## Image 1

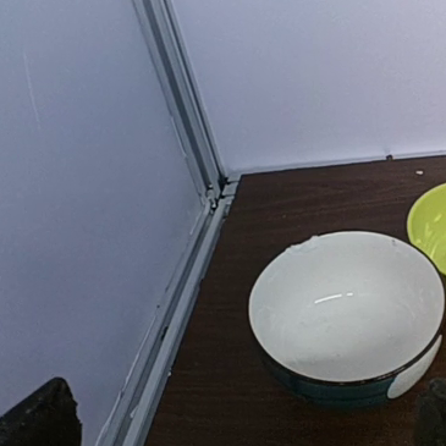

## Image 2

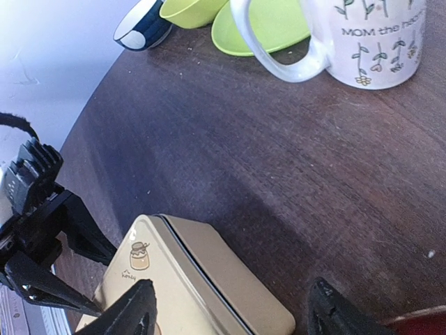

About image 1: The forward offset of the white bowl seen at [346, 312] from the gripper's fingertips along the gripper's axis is 0.14 m.
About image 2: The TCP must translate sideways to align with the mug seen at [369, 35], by 0.08 m right.
